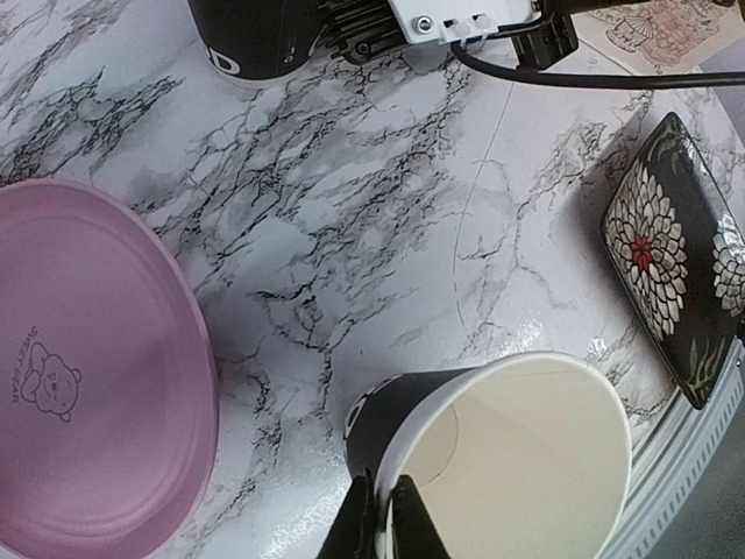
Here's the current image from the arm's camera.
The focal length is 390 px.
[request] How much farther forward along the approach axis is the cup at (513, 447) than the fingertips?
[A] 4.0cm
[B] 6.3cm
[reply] A
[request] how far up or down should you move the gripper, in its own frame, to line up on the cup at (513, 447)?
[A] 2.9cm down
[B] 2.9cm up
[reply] A
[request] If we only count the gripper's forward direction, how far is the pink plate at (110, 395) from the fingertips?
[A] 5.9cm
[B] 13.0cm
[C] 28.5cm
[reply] A
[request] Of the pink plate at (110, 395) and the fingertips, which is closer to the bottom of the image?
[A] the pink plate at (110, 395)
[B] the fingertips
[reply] B
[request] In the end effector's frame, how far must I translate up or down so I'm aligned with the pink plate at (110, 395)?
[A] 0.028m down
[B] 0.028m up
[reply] A
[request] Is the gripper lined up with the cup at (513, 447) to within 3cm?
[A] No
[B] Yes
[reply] A
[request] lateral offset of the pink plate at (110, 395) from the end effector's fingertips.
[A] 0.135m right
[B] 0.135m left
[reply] B
